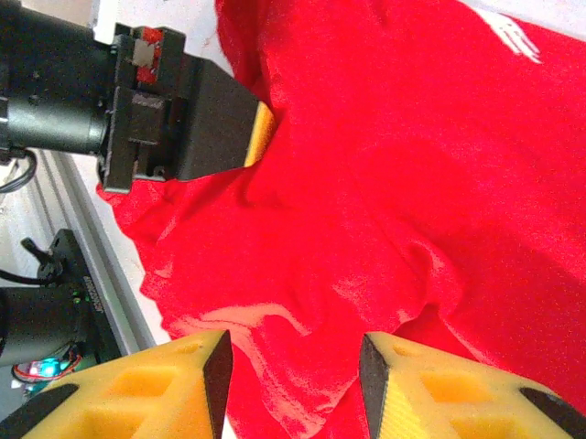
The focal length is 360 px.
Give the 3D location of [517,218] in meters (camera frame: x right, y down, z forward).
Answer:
(0.085, -0.001, 0.134)

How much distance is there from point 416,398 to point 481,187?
107mm

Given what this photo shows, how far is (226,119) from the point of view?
17.6 centimetres

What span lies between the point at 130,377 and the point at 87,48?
13.4 cm

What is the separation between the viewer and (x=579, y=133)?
0.13 metres

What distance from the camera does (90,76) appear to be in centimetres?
14.3

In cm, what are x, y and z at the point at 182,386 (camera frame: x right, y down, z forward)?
(-1.9, 3.0, 6.4)

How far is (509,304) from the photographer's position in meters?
0.13

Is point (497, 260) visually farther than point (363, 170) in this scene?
No

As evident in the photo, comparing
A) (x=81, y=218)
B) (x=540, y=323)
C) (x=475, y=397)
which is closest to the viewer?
(x=475, y=397)

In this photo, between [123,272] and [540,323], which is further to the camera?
[123,272]

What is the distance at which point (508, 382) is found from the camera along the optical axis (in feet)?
0.21

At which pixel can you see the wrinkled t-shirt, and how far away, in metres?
(394, 183), 0.161 metres

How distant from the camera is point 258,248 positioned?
188 mm

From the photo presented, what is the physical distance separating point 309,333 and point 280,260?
1.49 inches

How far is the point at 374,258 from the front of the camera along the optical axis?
156mm

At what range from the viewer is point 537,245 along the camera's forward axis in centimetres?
13.0

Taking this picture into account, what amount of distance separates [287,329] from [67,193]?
13.37 inches
